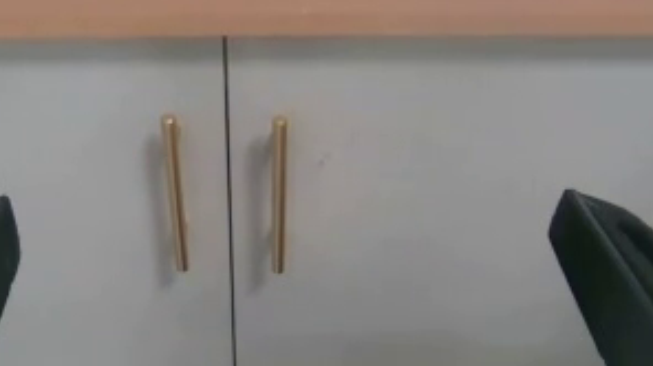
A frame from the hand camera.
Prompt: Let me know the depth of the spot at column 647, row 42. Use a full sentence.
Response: Looking through the camera, the spot at column 647, row 42 is about 546 mm away.

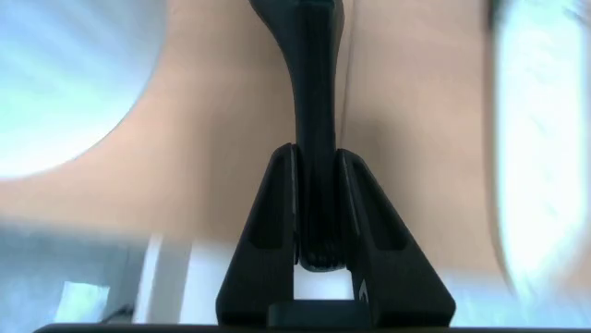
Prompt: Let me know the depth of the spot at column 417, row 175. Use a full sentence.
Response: Looking through the camera, the spot at column 417, row 175 is about 183 mm away.

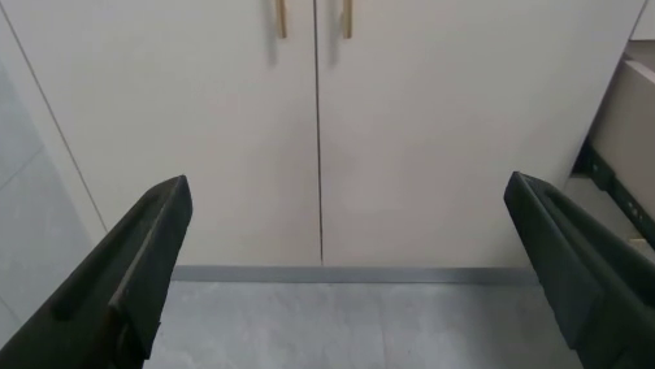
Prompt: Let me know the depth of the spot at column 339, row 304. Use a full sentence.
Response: Looking through the camera, the spot at column 339, row 304 is about 923 mm away.

